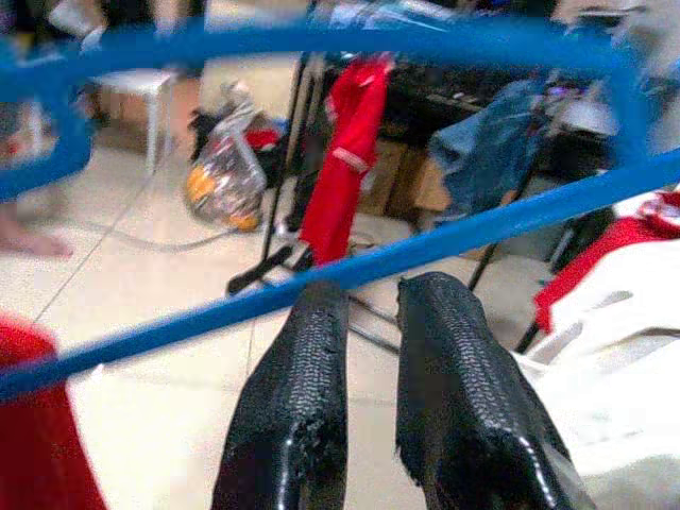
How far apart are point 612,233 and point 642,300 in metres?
0.288

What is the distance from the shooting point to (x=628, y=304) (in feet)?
1.167

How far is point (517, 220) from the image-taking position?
0.116 metres

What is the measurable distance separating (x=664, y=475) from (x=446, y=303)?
295mm

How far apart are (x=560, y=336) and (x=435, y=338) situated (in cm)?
35.0

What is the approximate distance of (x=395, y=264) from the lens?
11.8cm

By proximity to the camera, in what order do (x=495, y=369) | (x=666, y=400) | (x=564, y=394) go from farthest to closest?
(x=564, y=394) → (x=666, y=400) → (x=495, y=369)

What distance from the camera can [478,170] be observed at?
0.987m

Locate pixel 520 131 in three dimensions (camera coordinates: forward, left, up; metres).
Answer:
(1.005, -0.429, 0.276)

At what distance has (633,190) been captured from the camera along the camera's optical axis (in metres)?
0.113

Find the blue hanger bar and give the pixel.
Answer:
[477, 228]

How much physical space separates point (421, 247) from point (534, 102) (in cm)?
103.6

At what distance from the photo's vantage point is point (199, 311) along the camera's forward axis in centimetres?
12.6

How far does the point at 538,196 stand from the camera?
116 mm

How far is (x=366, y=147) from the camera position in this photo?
105.8 cm

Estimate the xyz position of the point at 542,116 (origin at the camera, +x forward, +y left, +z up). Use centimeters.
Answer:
(101.7, -48.8, 31.5)

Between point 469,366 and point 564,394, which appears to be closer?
point 469,366
